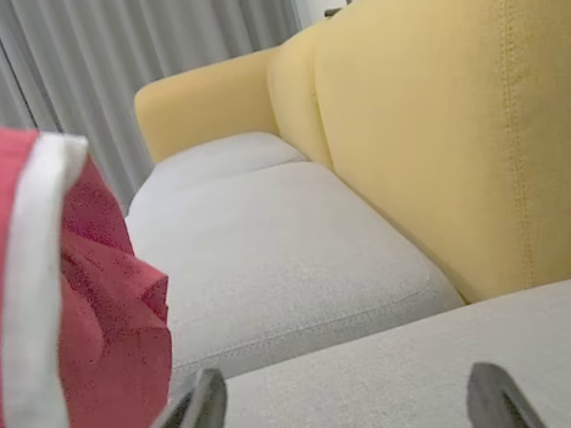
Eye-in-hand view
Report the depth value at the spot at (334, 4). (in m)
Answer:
2.554 metres.
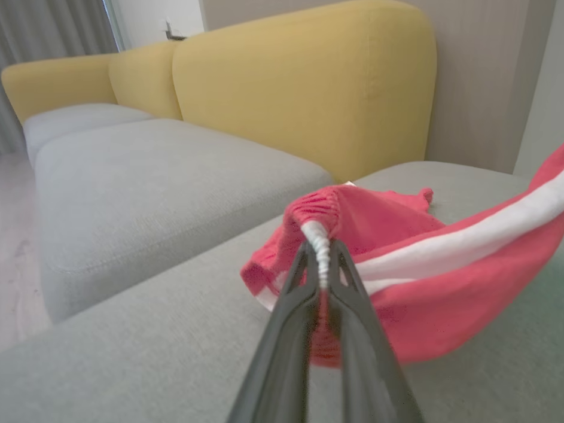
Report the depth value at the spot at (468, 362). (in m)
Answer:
0.176 metres.
